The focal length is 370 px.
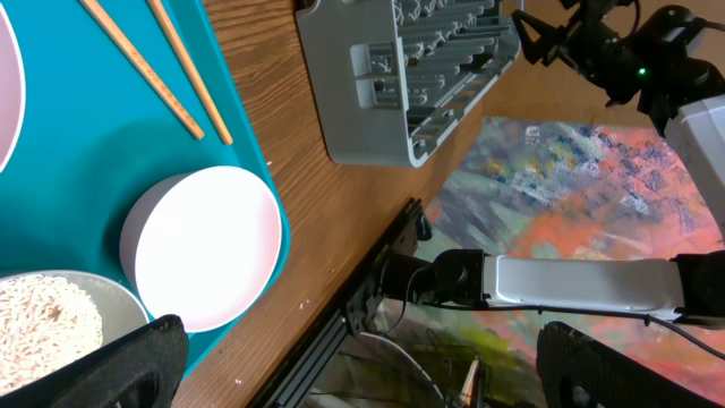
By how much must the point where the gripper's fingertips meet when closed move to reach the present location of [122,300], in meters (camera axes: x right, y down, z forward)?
(-0.143, 0.023, 0.122)

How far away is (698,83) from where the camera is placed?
428mm

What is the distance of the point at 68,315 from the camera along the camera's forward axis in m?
0.22

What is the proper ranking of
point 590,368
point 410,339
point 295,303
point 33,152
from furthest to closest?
point 410,339 → point 295,303 → point 33,152 → point 590,368

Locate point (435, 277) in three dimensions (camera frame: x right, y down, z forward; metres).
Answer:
(0.093, 0.093, 0.475)

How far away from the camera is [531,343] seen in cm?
136.0

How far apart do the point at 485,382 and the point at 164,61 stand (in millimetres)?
1609

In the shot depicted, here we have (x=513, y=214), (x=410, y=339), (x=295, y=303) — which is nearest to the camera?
(x=295, y=303)

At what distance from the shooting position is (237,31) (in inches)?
11.85

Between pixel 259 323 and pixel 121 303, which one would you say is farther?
pixel 259 323

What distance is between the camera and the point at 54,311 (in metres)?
0.21

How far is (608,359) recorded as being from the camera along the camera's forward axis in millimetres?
71

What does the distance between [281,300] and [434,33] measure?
0.35m

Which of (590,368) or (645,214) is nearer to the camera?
(590,368)

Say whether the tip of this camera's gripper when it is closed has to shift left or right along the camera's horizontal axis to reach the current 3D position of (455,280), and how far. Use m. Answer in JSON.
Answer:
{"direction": "right", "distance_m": 0.116}

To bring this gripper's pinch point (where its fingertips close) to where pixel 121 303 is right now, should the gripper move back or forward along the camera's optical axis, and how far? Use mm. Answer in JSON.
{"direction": "forward", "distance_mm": 125}

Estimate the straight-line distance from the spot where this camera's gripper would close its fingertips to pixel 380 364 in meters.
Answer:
1.87

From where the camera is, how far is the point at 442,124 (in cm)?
46.1

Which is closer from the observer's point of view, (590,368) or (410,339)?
(590,368)

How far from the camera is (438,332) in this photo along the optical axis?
1595mm

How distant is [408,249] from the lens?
61.3 cm

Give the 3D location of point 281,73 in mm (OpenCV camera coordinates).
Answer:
(-78, -125, 348)

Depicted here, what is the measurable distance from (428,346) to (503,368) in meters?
0.33

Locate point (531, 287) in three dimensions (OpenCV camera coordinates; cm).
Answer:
(19.4, 9.5, 42.3)

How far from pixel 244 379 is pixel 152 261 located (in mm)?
188

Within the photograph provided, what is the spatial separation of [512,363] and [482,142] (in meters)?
0.96

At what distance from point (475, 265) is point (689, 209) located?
0.70 meters
